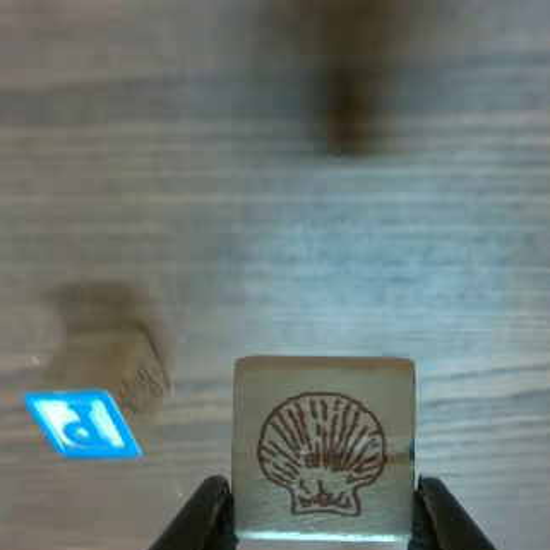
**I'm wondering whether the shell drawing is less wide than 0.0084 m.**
No

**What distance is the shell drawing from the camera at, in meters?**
0.090 m

